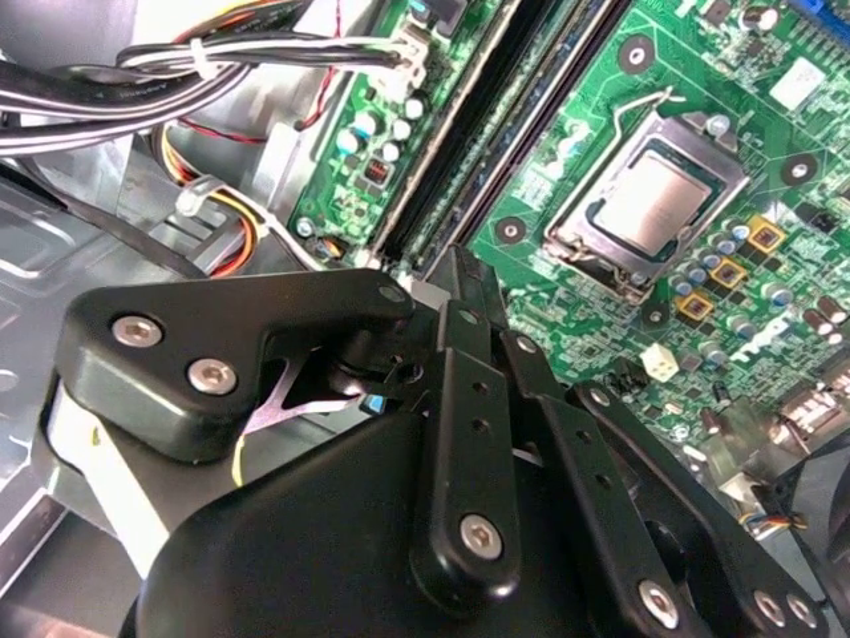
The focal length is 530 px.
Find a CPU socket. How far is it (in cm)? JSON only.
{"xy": [632, 218], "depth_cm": 20.1}
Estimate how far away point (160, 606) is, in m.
0.05
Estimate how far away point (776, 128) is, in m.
0.18
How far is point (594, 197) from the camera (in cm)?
19.9
